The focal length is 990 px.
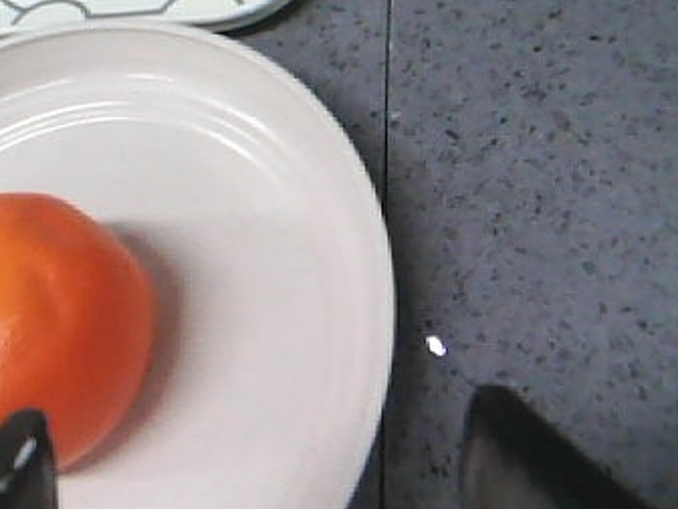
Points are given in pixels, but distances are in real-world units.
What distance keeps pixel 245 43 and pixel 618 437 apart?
0.540 ft

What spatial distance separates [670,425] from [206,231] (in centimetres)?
13.1

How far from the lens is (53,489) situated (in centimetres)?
10.5

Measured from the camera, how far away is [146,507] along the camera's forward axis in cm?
25.7

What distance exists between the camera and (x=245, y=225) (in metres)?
0.284

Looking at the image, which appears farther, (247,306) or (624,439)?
(247,306)

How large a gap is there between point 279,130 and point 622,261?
98mm

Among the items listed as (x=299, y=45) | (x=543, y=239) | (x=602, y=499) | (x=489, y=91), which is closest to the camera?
(x=602, y=499)

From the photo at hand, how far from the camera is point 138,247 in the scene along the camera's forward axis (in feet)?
0.954

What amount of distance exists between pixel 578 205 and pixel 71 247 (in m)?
0.134

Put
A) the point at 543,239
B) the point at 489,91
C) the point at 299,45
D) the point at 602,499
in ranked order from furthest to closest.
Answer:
the point at 299,45 → the point at 489,91 → the point at 543,239 → the point at 602,499

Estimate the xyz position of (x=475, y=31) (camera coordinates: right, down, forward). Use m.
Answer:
(0.041, -0.068, 0.304)

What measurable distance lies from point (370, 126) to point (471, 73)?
1.32 inches

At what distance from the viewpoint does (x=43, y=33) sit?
30.3 cm

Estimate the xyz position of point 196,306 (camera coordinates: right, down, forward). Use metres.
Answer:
(-0.040, 0.015, 0.279)

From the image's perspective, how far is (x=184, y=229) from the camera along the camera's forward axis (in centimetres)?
29.0

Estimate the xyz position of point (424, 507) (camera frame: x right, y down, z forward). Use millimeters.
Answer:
(20, 61, 247)

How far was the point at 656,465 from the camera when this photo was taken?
0.791ft

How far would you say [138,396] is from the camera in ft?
0.888

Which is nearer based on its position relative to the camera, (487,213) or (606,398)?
(606,398)

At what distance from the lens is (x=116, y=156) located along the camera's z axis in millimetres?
304

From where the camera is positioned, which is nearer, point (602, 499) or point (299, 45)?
point (602, 499)
